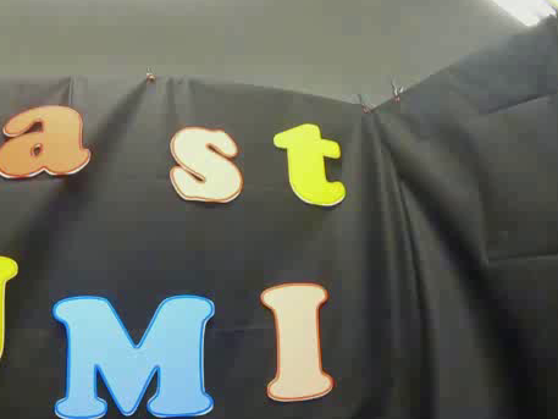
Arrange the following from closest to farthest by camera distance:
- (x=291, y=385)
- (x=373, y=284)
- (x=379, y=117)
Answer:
1. (x=291, y=385)
2. (x=373, y=284)
3. (x=379, y=117)

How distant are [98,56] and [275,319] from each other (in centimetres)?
240.2

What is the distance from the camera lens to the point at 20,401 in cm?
58.6

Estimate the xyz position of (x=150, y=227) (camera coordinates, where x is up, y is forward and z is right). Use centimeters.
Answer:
(-4.7, 87.6, -29.5)

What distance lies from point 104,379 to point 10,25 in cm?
249.3

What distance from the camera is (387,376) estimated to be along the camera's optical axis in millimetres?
955

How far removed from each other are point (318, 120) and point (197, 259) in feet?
2.313

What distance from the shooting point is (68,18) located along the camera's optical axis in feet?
6.599

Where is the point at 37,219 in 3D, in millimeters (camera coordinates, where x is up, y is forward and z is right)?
(-6, 752, -524)

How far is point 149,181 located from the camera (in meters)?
0.927

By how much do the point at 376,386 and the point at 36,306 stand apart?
0.885 meters

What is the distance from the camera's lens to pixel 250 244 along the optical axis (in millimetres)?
978

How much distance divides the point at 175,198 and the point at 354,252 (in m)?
0.516

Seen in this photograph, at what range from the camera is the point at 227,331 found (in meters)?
0.856

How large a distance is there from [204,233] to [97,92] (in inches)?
21.18

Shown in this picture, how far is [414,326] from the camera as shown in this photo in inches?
40.23

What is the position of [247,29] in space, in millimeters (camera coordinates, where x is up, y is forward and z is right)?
(1364, 2403, -55)

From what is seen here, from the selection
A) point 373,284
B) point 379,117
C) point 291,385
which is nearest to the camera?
point 291,385

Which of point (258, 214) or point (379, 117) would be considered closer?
point (258, 214)

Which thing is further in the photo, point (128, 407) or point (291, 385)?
point (291, 385)

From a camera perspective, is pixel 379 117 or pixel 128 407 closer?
pixel 128 407

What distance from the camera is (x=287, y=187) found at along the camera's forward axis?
3.641 feet

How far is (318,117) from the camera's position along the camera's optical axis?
1300 mm
